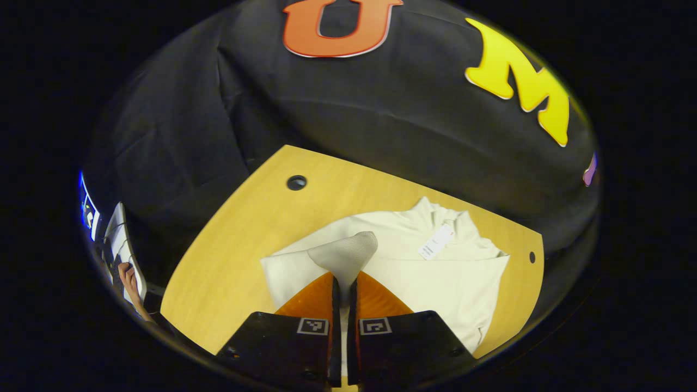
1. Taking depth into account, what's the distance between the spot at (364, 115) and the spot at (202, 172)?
~26.3 in
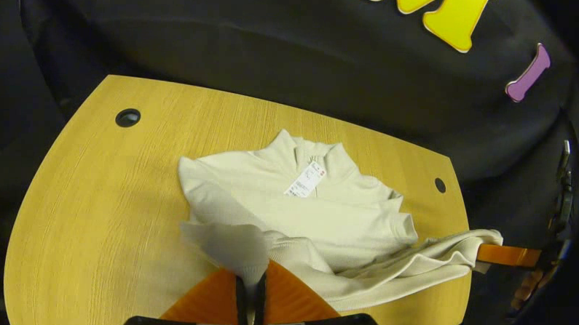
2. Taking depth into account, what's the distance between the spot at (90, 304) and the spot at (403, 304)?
~21.6 in
